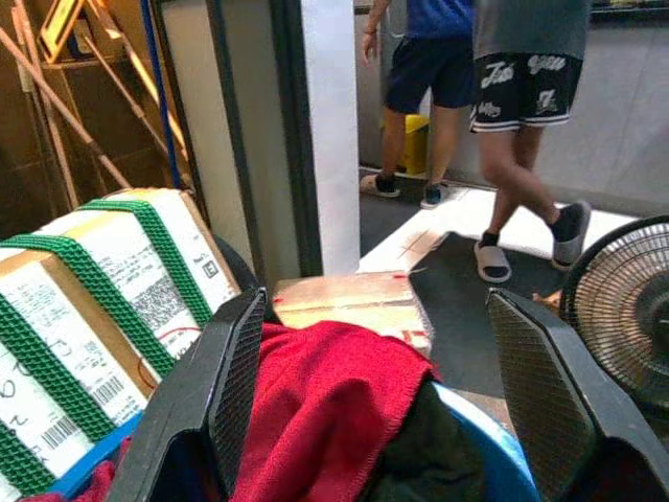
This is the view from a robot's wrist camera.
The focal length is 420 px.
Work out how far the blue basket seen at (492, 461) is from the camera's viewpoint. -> about 25.3 cm
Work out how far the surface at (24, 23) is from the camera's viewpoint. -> about 118.0 cm
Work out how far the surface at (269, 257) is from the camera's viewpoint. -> about 106.2 cm
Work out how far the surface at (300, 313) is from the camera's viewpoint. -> about 99.8 cm
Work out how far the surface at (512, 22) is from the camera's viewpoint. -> about 105.2 cm
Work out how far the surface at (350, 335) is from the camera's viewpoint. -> about 32.7 cm
